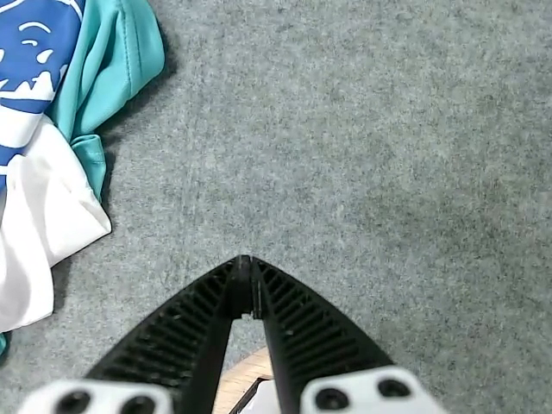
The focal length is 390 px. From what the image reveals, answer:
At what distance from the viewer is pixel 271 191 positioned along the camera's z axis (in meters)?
0.25

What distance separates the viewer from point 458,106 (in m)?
0.24

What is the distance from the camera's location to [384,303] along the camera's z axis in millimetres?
239

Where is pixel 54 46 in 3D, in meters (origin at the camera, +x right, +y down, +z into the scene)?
(-0.133, -0.099, 0.246)

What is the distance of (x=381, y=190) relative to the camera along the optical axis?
0.803ft

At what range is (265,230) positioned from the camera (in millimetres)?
251

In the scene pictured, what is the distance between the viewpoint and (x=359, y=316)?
0.24 m

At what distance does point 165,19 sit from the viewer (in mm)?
273

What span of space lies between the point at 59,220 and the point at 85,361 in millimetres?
95

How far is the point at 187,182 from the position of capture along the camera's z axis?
26.1 centimetres

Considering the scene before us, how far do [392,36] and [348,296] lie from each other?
16.8 cm

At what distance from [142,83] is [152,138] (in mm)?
36

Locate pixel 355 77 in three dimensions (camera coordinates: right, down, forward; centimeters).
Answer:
(5.8, -8.2, 25.3)

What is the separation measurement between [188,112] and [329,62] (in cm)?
9.9

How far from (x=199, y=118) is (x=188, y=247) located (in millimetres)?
86

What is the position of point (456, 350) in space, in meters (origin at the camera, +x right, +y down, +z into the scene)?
(0.112, 0.086, 0.232)

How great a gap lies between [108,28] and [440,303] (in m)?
0.26

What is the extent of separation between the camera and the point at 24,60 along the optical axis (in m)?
0.25
